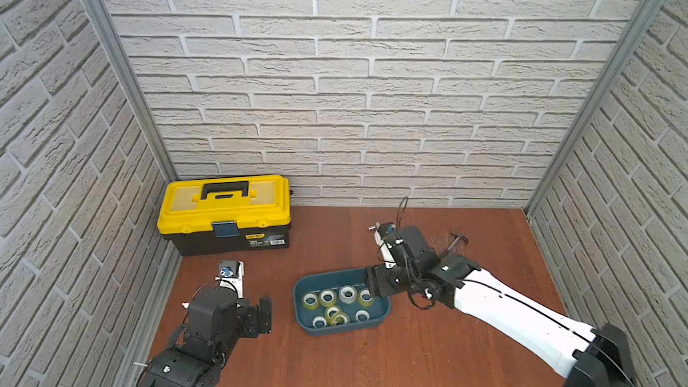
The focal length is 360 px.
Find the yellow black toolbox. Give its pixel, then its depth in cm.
(203, 215), 98.8 cm
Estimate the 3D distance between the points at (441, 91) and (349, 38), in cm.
28.0
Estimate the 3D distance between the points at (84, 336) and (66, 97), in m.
0.494
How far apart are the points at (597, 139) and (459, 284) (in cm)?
72.0
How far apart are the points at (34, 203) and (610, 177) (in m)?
1.251
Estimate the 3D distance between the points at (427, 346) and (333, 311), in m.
0.259
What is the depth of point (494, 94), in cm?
96.1
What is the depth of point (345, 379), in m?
0.877
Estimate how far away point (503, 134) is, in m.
1.056
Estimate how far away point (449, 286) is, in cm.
56.0
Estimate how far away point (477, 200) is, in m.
1.256
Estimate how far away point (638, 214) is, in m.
0.823
